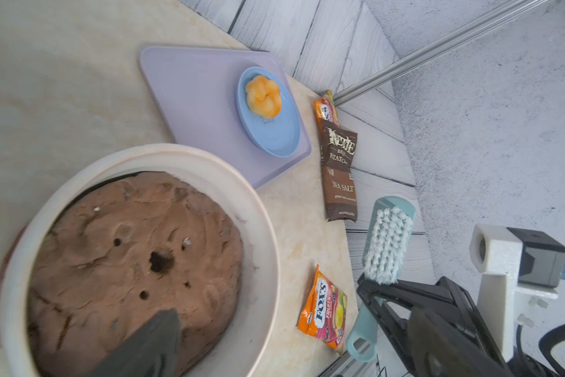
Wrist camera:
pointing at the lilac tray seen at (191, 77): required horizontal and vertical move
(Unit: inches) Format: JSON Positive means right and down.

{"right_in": -6.5, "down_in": -1.4}

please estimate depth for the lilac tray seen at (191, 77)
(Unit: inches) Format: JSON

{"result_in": 17.2}

